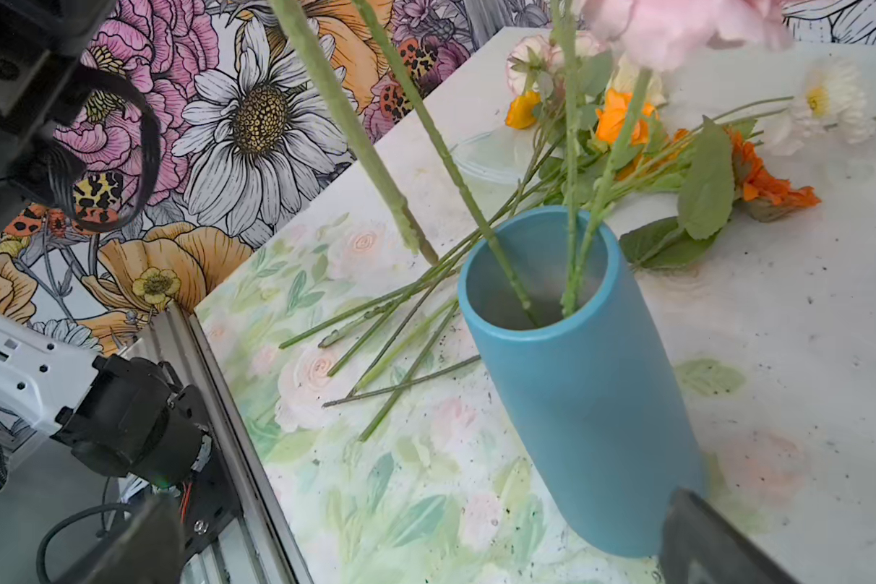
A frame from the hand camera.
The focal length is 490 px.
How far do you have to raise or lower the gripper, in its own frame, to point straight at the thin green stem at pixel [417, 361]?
Down: 8.8 inches.
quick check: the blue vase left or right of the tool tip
Right.
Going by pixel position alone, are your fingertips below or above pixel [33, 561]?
Above.
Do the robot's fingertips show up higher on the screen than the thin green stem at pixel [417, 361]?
No.
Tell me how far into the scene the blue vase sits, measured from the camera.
7.6 inches.
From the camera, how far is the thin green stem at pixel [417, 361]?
18.6 inches.
